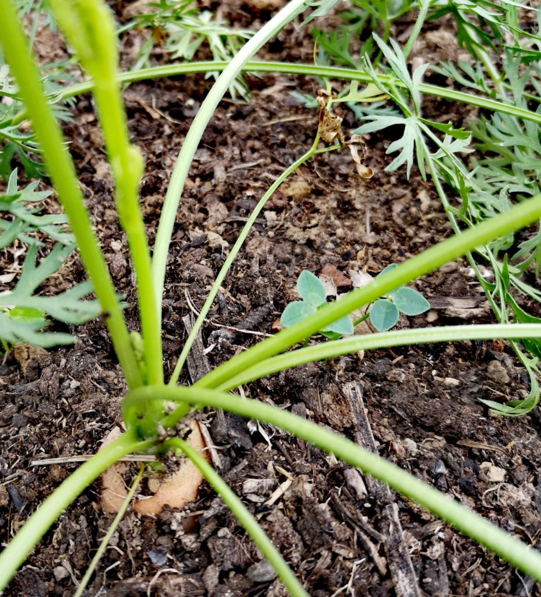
> Can you estimate how wide the root collar of carrot actually is?
Probably around 1.3 in.
> How big is the small twig at pixel column 88, row 457 along its longest side?
1.5 in end to end.
> How wide does the hand have to open to take the clover-like seedling leaf at pixel column 410, row 301?
0.3 in wide.
> If you measured straight from the curved green stem at pixel column 234, row 256 to the clover-like seedling leaf at pixel column 410, row 301 with a ruler, what would you get?
That's roughly 2.2 in.
